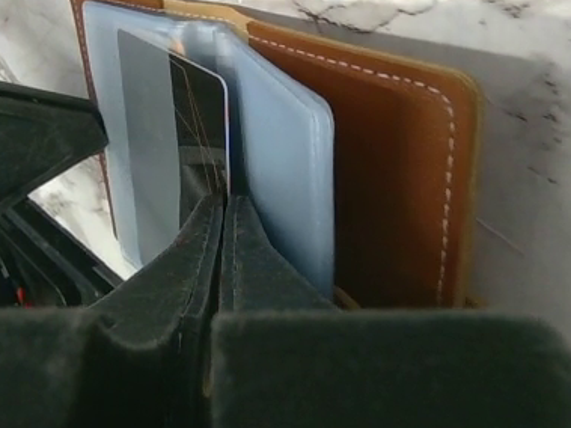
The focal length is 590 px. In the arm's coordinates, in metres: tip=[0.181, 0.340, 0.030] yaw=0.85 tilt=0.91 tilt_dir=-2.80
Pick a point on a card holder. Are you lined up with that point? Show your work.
Card holder: at (404, 112)
Spot straight below the gripper: (277, 184)
Gap right in the picture ~ 0.042 m
Gap up in the picture ~ 0.040 m
Picture right, in the arm's axes = (cos(yaw), sin(yaw)) = (cos(0.85), sin(0.85)) = (0.660, 0.751)
Picture up, in the arm's axes = (-sin(yaw), cos(yaw)) = (-0.751, 0.660)
Move = gap right * picture right + gap up * picture up = 0.042 * (0.660, 0.751) + 0.040 * (-0.751, 0.660) = (-0.002, 0.058) m
Target = tip + move = (0.181, 0.340) + (-0.002, 0.058) = (0.179, 0.398) m
Distance to move = sqrt((-0.002)**2 + 0.058**2) = 0.058 m
Lined up (within 0.02 m)? 0.058 >= 0.02, so no
